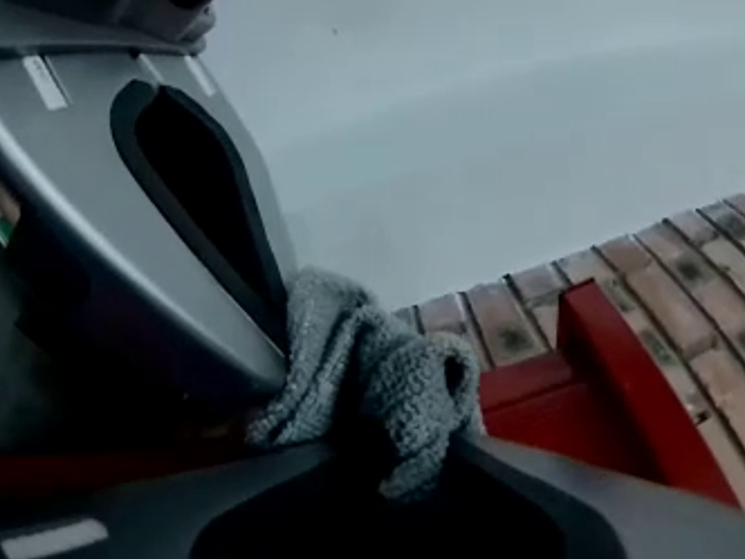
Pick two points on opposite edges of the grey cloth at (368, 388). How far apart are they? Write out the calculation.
Real size ≈ 5.2 cm
Endpoints: (290, 358), (472, 430)
Apparent size = √((472 - 290)² + (430 - 358)²) = 196 px
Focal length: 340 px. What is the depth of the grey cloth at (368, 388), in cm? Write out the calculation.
Distance from the camera = focal length × real size / apparent size = 340 × 5.2 / 196 = 9.0 cm
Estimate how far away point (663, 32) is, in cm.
36.4
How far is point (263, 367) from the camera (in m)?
0.077
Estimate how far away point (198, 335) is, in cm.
6.2
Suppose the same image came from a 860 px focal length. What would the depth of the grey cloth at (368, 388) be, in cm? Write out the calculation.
Distance from the camera = focal length × real size / apparent size = 860 × 5.2 / 196 = 22.8 cm
